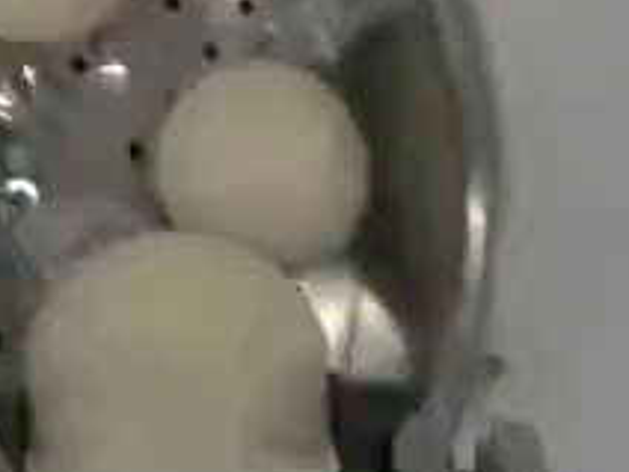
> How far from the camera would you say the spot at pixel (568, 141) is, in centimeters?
59.0 cm
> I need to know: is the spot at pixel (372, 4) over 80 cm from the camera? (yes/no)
No
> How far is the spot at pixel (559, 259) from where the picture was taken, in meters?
0.586 m
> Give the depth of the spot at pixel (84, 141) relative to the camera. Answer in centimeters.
31.9 cm
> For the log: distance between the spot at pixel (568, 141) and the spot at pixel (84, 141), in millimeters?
351 mm
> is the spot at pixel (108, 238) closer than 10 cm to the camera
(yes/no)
No
